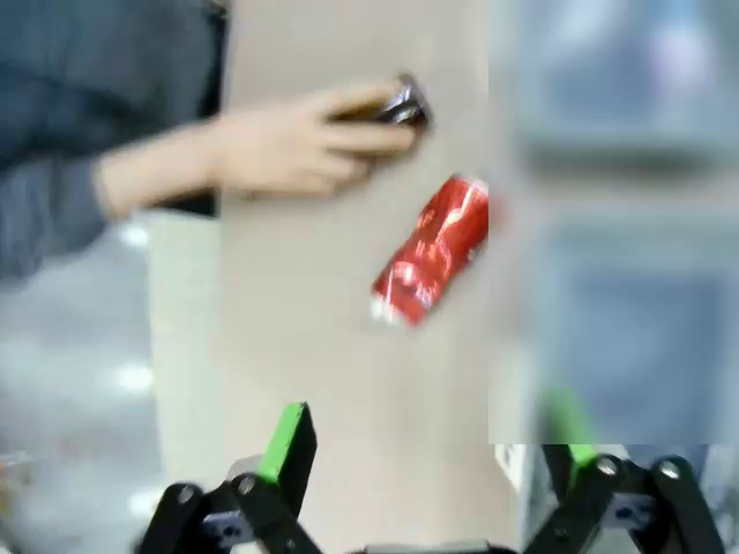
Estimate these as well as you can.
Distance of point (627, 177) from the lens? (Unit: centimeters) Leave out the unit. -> 24.9
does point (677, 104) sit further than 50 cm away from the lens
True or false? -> False
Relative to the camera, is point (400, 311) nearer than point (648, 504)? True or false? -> False
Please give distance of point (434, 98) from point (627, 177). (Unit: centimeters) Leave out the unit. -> 19.6
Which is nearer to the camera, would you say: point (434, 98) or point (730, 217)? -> point (730, 217)
